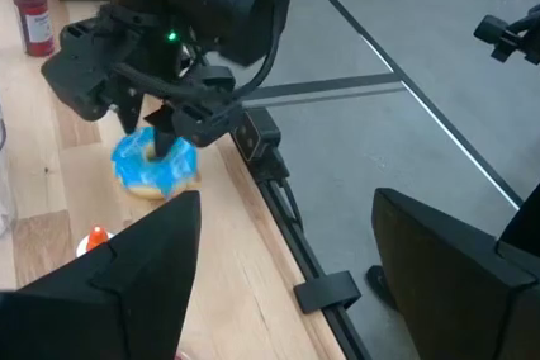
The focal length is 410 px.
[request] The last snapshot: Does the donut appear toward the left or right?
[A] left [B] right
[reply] A
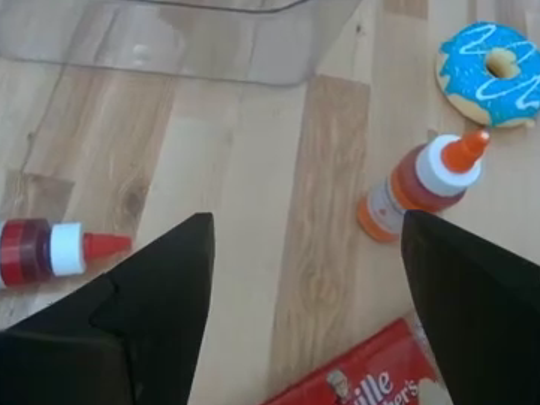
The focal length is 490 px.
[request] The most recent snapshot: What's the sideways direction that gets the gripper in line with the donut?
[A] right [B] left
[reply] A
